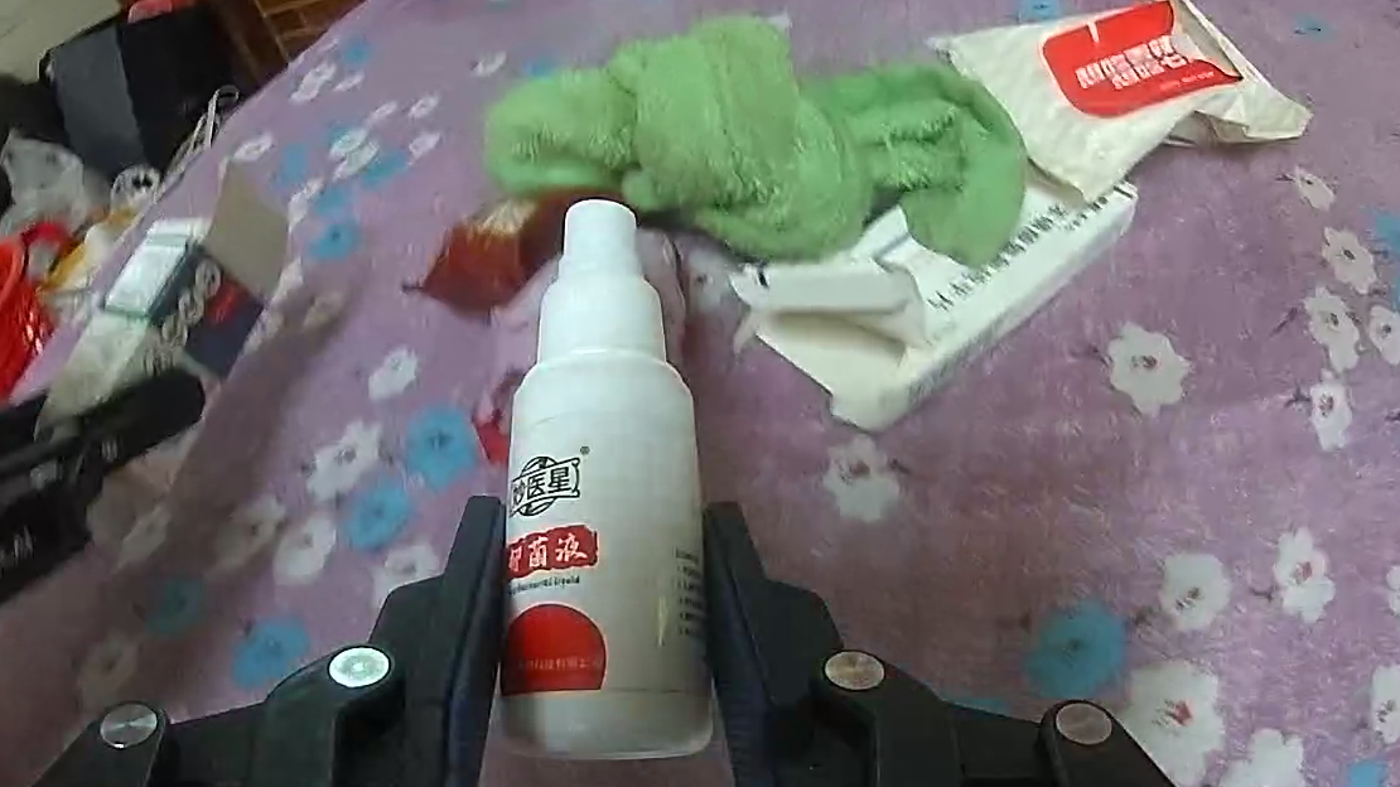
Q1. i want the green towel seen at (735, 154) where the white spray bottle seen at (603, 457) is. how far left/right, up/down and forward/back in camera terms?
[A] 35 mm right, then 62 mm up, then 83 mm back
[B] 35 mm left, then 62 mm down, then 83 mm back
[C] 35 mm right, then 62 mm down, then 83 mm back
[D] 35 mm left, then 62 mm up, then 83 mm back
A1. [B] 35 mm left, then 62 mm down, then 83 mm back

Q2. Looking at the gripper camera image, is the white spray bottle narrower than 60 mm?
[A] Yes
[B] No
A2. [A] Yes

